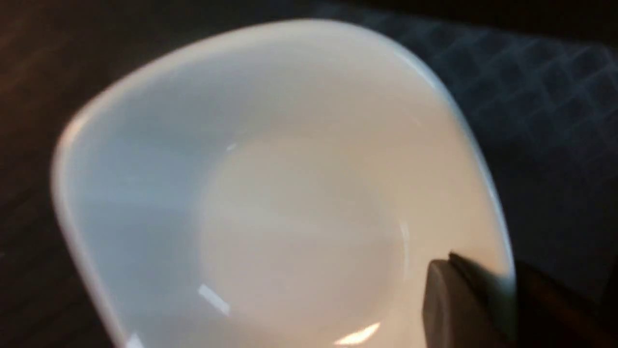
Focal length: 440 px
The z-distance from the camera to the spot at [9, 309] is 0.16 m.
Measured from the camera, the farther of the spot at [578, 137] and the spot at [466, 274] is the spot at [578, 137].
The distance of the spot at [466, 274] from the spot at [488, 191] is about 0.05 m.
Along the camera's viewing axis, the spot at [372, 50] is 0.13 m out.
The camera sees the spot at [26, 248] at a depth of 0.16 m.
The spot at [372, 50] and the spot at [9, 309] are 0.16 m apart.
